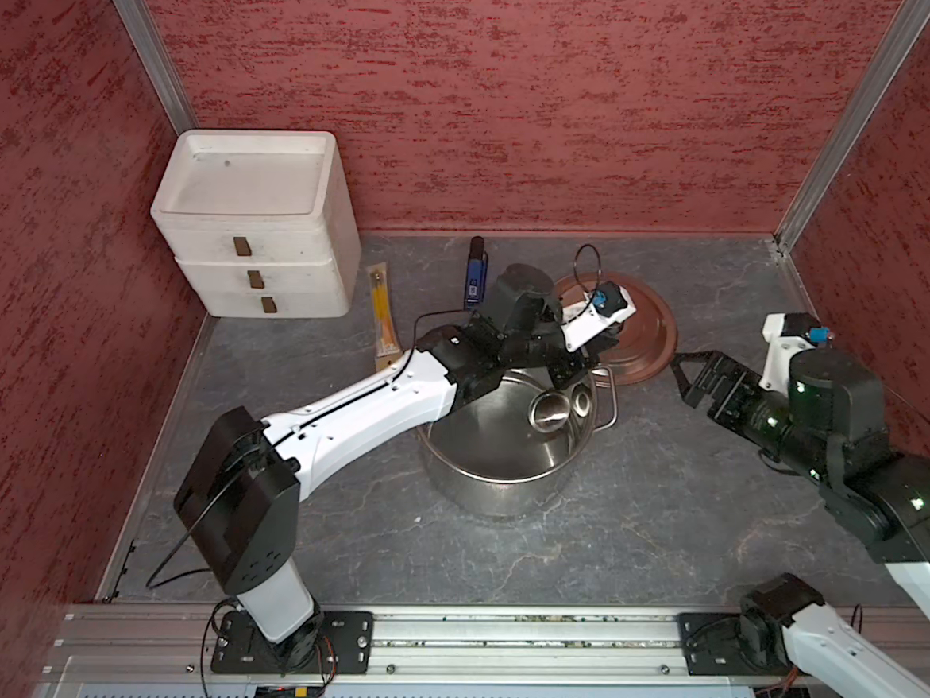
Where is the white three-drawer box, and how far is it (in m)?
(256, 222), 0.914 m
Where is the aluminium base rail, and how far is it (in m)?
(412, 646), 0.766 m
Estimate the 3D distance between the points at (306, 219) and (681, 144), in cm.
70.4
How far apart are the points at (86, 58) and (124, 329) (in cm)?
39.5
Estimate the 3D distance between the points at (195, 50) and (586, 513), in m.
0.973
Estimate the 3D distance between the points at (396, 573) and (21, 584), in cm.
45.5
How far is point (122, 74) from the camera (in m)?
0.888
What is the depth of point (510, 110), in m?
1.038
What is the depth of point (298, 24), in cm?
91.6
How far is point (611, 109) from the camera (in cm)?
103.1
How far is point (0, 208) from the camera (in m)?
0.661
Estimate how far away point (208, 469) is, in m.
0.466
